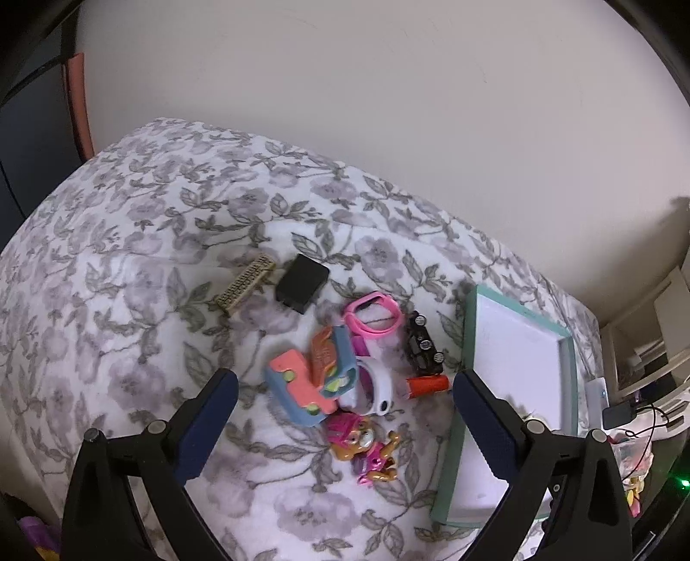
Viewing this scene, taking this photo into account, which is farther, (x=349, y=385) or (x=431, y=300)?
(x=431, y=300)

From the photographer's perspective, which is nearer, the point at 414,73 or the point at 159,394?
the point at 159,394

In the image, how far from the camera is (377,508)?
0.609ft

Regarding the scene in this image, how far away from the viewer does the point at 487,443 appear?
7.4cm

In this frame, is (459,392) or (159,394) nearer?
(459,392)

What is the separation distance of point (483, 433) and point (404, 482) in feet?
0.590

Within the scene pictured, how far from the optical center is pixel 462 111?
31.5 cm

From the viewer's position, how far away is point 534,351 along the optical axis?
0.315m

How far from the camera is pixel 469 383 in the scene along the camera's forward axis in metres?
0.094

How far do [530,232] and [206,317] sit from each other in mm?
542

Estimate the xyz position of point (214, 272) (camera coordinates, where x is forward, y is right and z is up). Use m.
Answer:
(0.272, -0.146, 0.026)

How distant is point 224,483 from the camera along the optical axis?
0.560ft

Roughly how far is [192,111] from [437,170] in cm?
59.9

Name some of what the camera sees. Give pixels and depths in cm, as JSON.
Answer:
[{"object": "black box", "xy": [303, 283], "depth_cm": 26.6}, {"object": "patterned block", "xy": [247, 285], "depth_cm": 26.3}, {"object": "pink watch", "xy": [373, 319], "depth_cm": 29.0}, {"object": "floral bedspread", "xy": [130, 268], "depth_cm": 24.1}]

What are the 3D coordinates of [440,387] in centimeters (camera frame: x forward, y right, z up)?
(24.3, 9.6, -9.1)

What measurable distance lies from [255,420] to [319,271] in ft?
0.528

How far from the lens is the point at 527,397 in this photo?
0.896 ft

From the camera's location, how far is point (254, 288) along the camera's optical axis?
0.914 ft
